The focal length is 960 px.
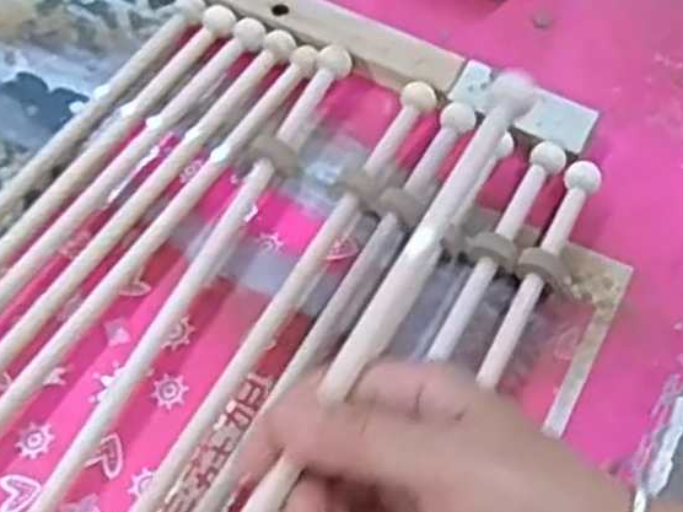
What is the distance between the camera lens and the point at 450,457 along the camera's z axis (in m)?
0.31

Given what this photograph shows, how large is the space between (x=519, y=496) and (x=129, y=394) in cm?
23.8

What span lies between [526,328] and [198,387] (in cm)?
16.5

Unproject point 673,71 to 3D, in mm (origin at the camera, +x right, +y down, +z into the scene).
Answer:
(195, -109, 547)

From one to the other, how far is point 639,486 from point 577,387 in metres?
0.15

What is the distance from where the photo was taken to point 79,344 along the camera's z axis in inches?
19.64

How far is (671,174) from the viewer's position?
1.697 feet

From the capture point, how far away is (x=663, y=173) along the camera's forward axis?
518mm

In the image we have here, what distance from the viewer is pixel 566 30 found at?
1.852 ft

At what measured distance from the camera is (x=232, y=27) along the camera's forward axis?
571mm

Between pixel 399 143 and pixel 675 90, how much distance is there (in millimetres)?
165

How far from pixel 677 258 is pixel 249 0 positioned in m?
0.28

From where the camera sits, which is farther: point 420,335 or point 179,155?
point 179,155

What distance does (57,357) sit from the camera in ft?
1.63

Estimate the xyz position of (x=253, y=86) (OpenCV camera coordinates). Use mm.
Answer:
(-47, -94, 552)

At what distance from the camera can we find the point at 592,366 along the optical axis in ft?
1.53

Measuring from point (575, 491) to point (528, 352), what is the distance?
17.0cm

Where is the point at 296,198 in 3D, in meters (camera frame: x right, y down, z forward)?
(-0.023, -0.031, 0.529)

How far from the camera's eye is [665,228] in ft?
1.65
